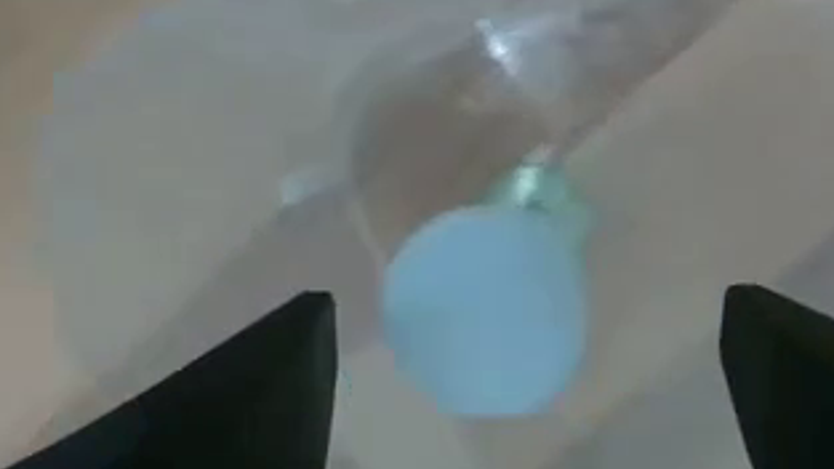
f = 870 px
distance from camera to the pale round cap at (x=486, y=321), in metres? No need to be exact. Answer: 0.11 metres
